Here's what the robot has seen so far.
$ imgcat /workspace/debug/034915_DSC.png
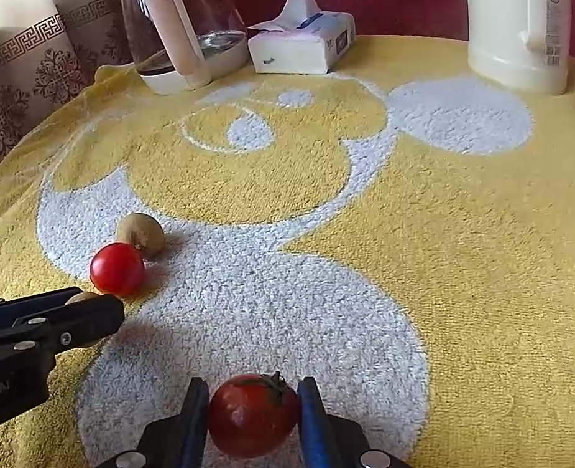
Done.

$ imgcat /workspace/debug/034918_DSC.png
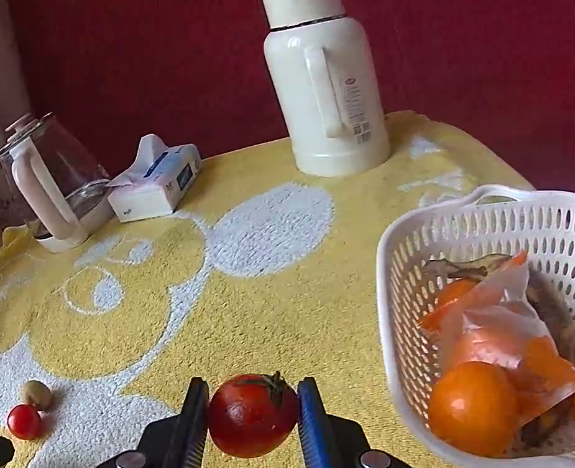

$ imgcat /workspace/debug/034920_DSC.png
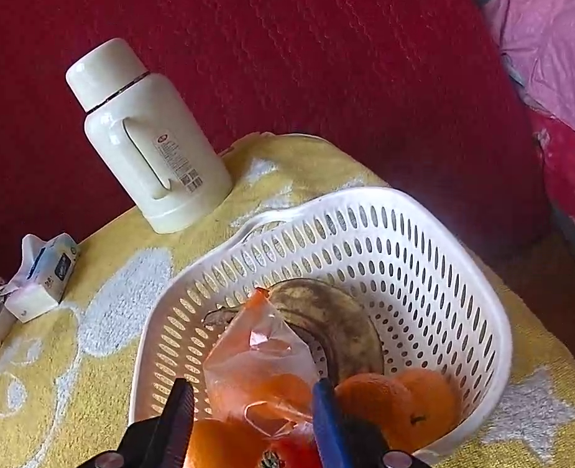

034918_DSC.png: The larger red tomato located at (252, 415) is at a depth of 100 mm.
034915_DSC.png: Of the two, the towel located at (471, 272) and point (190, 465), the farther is the towel located at (471, 272).
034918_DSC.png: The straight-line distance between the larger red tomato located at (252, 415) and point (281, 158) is 451 mm.
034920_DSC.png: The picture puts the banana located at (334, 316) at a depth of 203 mm.
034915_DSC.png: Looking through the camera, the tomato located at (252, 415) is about 100 mm away.
